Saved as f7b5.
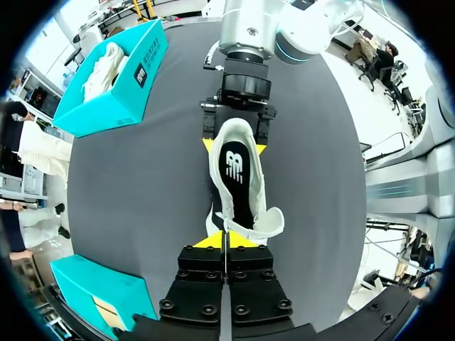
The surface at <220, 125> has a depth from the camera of 32.8 centimeters.
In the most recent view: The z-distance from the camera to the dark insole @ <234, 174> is 27.3 centimeters.
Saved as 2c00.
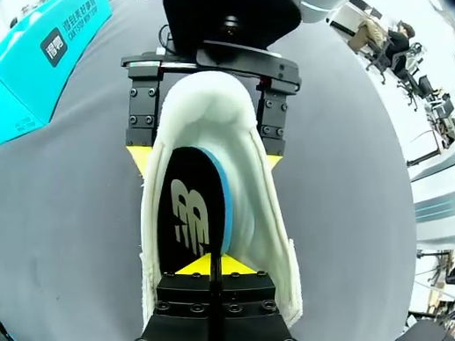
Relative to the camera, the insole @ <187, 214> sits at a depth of 11.1 centimeters.
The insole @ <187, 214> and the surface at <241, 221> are 3.6 centimeters apart.
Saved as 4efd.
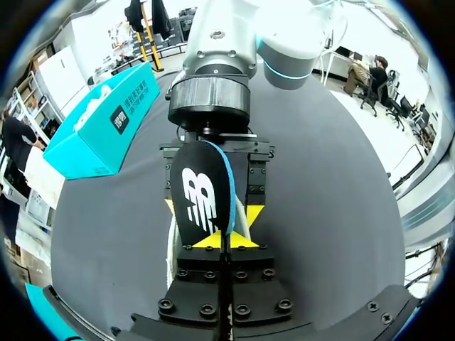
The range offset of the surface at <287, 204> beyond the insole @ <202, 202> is 10.2 centimeters.
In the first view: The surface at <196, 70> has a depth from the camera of 35.5 centimeters.
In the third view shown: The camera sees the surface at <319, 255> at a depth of 16.8 centimeters.
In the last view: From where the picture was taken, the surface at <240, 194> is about 23.2 centimeters away.
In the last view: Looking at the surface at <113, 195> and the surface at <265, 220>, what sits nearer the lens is the surface at <265, 220>.
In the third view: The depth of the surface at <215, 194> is 11.0 centimeters.
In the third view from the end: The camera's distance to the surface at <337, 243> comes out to 29.5 centimeters.
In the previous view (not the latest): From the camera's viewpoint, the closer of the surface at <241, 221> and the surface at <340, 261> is the surface at <241, 221>.
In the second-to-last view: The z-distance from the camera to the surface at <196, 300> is 6.6 centimeters.
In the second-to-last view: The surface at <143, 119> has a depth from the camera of 12.1 centimeters.
